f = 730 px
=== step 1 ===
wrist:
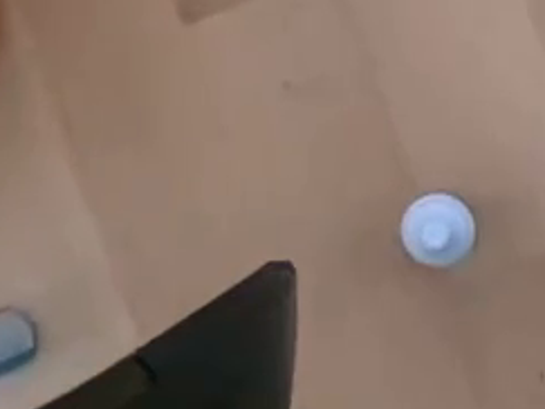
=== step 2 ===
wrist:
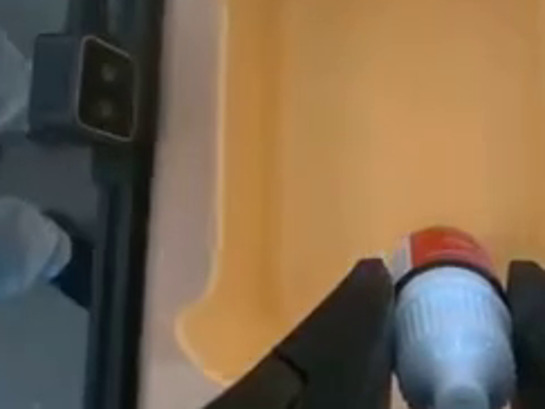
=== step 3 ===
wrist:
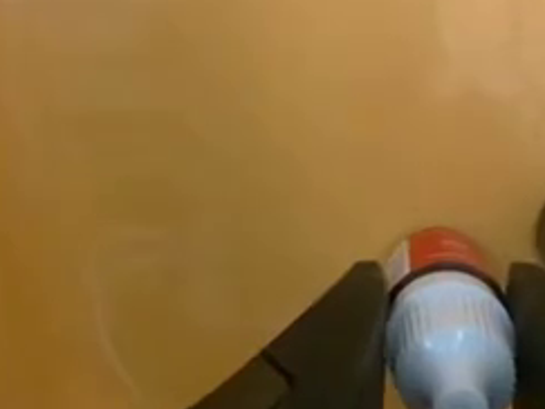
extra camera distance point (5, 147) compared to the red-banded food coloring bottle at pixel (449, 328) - 3.5 cm
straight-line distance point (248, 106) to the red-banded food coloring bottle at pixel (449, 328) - 5.0 cm
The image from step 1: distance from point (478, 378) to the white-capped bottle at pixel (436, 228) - 5.7 cm
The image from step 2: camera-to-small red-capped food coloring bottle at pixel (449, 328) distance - 8.6 cm
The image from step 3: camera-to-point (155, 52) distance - 11.7 cm
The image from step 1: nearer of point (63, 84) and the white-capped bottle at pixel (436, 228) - the white-capped bottle at pixel (436, 228)
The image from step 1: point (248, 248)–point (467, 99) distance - 7.6 cm
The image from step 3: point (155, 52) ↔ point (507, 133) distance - 5.8 cm
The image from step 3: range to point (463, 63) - 11.3 cm
